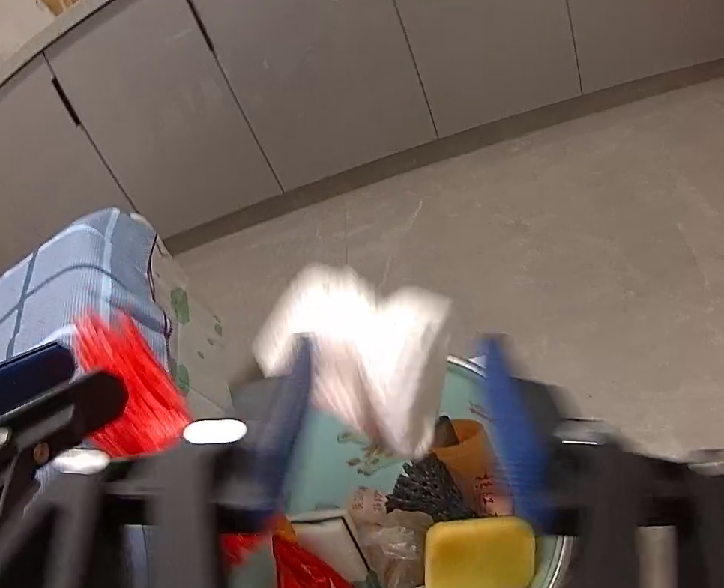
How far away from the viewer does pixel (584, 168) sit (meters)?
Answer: Roughly 0.955 meters
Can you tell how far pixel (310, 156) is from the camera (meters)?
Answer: Roughly 1.121 meters
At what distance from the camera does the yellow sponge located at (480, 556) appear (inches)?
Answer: Roughly 9.5 inches
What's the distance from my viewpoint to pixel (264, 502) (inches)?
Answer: Roughly 2.8 inches
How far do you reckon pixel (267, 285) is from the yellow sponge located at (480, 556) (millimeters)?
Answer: Roughly 914 millimeters
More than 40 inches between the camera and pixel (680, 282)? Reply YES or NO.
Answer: NO
